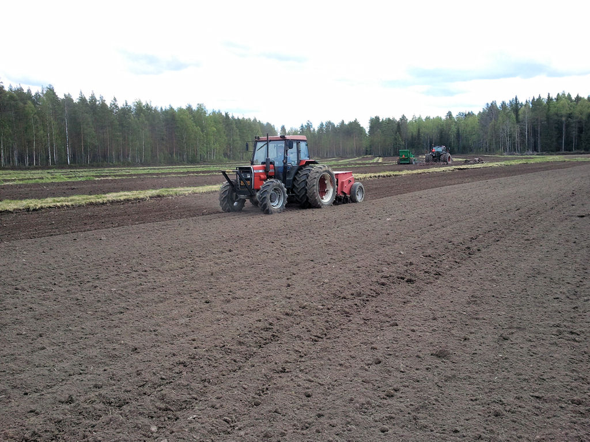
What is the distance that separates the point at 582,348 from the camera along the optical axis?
14.4ft

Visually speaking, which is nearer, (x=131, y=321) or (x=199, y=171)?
(x=131, y=321)

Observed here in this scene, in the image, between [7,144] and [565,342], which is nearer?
[565,342]

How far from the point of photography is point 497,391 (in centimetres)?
367

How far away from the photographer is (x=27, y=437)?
126 inches

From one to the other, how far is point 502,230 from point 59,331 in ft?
29.5

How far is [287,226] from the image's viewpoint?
10977 mm

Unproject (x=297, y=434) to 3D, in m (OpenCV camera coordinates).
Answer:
(0.02, 1.60, 3.21)

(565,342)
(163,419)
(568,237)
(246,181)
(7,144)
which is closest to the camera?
(163,419)

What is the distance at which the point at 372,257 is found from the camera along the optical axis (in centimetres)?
781

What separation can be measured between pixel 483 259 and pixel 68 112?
74680 millimetres

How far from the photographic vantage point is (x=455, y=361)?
4.18 meters

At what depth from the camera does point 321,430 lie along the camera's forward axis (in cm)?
325

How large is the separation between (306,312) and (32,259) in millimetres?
5842

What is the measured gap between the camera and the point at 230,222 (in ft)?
38.5

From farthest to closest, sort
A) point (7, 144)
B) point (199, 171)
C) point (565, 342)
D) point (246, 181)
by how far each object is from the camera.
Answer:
point (7, 144) > point (199, 171) > point (246, 181) > point (565, 342)

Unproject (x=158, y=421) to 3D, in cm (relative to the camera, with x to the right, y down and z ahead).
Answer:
(-107, 156, 335)

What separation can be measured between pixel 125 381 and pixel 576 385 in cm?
397

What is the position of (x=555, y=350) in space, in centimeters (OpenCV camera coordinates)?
(262, 131, 434)

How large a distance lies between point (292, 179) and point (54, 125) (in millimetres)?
63493

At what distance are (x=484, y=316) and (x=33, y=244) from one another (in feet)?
30.1

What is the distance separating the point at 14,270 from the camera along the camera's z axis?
7422 mm

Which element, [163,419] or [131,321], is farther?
[131,321]
